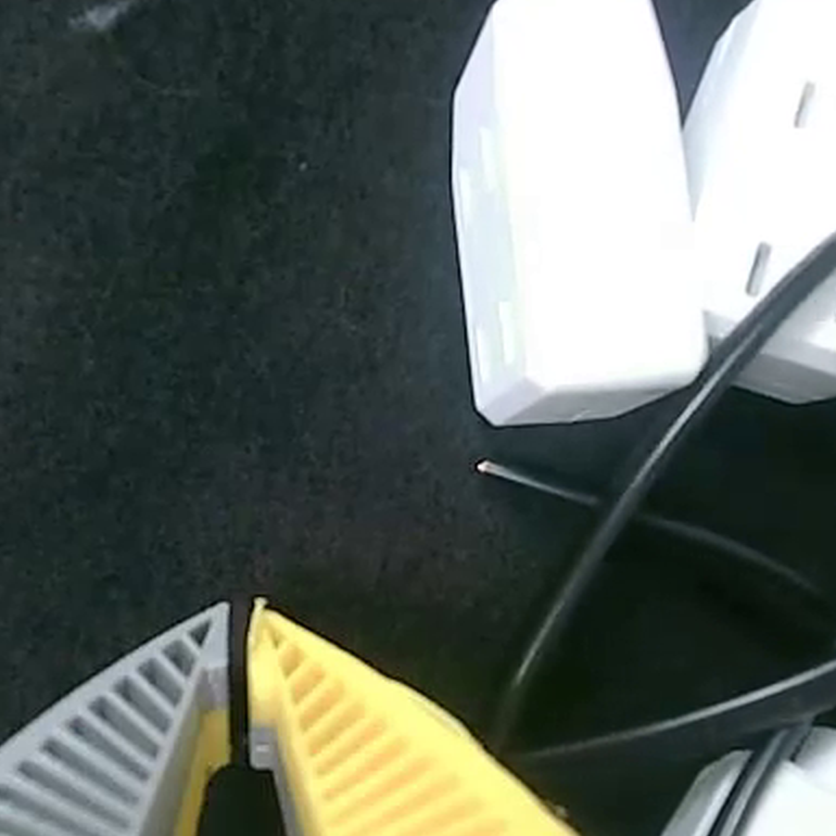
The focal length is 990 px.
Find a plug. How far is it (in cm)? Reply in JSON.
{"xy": [570, 190], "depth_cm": 10.6}
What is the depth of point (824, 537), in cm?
13.2
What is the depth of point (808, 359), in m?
0.114
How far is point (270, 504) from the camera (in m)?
0.129
